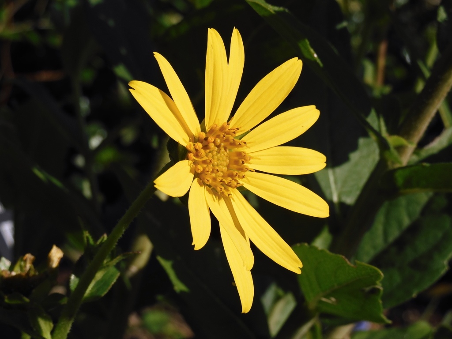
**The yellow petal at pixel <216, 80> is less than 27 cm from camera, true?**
yes

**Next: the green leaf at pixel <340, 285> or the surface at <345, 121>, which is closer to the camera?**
the green leaf at pixel <340, 285>

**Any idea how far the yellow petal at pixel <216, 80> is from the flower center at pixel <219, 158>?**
2.5 cm

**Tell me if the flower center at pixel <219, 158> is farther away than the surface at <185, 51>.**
no

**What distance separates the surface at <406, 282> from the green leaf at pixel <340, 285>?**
3.6 cm

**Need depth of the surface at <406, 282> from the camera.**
21.2 cm

